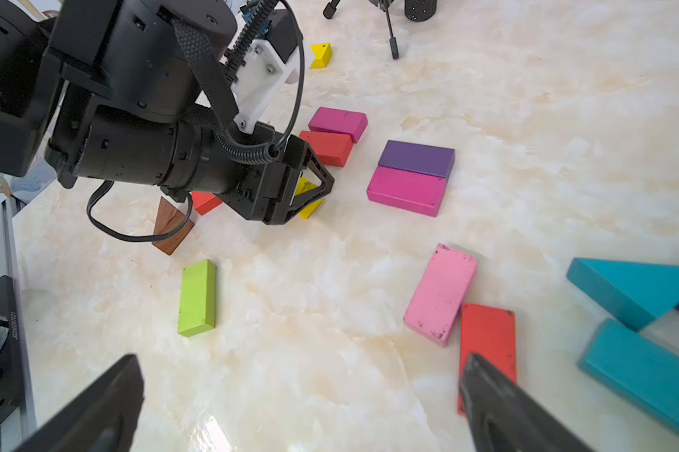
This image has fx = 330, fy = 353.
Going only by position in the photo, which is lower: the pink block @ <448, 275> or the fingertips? the fingertips
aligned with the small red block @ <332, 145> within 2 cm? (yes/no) no
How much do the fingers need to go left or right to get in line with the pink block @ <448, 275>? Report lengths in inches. right by 4.1 in
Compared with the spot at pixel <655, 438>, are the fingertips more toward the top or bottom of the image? top
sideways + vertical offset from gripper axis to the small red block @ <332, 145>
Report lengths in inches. right by 1.2 in and down by 0.9 in
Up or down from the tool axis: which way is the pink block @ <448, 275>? down
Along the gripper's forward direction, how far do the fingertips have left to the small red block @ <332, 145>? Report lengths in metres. roughly 0.261 m
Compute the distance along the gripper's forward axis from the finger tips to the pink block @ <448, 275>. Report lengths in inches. roughly 4.7 in
